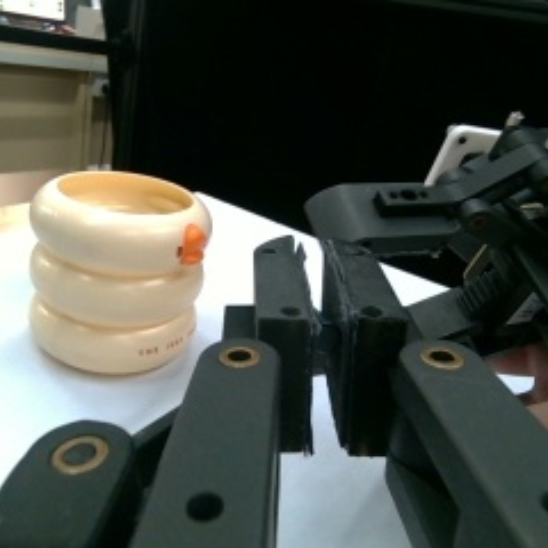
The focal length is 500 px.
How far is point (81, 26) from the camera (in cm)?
155.8
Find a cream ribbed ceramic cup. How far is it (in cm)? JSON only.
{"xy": [119, 222], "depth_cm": 25.2}
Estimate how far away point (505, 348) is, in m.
0.21
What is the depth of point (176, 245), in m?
0.26
